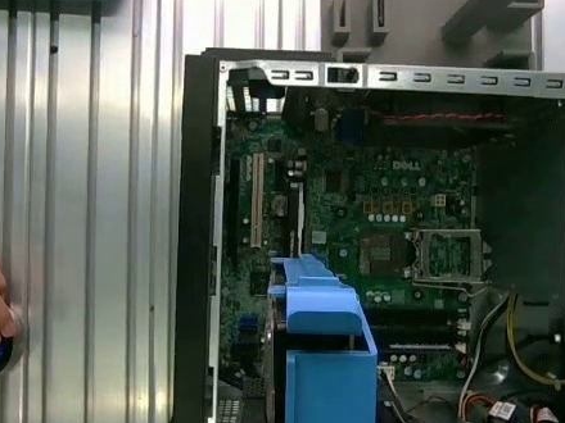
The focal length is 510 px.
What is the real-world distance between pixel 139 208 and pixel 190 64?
0.210m

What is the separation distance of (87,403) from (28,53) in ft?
1.127

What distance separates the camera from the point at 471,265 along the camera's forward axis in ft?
1.530

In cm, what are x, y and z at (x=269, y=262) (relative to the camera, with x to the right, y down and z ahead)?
(-1.3, 4.7, 47.2)

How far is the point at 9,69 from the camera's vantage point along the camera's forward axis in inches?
19.27

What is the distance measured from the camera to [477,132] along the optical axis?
38.0 cm

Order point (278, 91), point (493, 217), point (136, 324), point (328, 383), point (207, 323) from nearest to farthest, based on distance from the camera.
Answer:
point (328, 383) → point (207, 323) → point (278, 91) → point (493, 217) → point (136, 324)

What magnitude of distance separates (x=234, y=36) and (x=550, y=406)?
0.448 metres

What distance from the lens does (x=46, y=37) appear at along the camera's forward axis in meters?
0.489

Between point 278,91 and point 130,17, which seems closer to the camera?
point 278,91

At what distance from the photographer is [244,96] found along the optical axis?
1.393 ft

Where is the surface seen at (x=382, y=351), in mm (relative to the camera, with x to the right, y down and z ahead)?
(90, 127, 462)

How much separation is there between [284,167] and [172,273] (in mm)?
150

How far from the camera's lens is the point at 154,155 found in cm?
49.0

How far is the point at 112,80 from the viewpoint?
0.491m

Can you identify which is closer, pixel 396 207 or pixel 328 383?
pixel 328 383

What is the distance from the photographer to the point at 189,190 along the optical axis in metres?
0.315

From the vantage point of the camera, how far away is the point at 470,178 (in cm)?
48.3

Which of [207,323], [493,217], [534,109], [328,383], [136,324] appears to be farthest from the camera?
[136,324]

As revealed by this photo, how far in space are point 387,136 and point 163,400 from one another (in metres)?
0.321

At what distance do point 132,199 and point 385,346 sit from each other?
27.4cm

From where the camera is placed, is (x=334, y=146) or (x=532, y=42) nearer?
(x=334, y=146)

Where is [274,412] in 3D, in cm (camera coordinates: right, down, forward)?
(-0.2, 4.8, 12.1)
